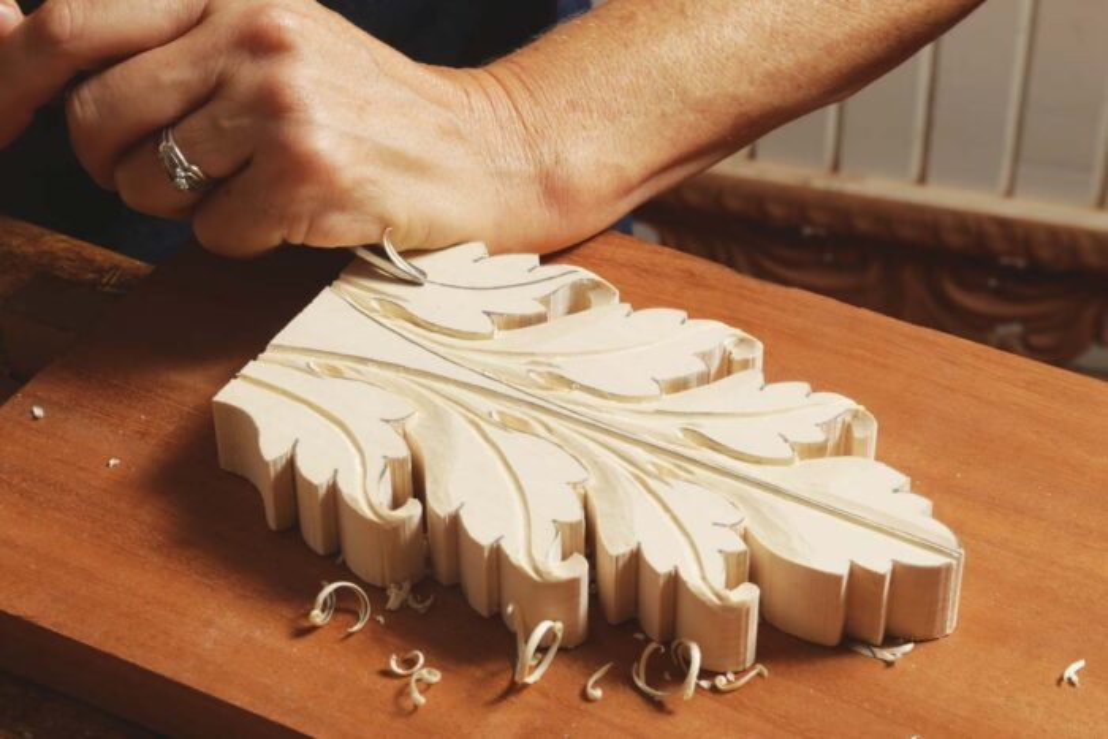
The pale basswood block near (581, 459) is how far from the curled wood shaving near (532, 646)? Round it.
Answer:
Straight line: 0.07 metres.
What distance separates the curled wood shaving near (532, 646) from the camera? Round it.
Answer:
Maybe 0.66 metres.
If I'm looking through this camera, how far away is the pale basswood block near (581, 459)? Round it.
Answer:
Its depth is about 0.69 metres.
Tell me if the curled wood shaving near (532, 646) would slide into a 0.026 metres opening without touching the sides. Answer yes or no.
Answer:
Yes
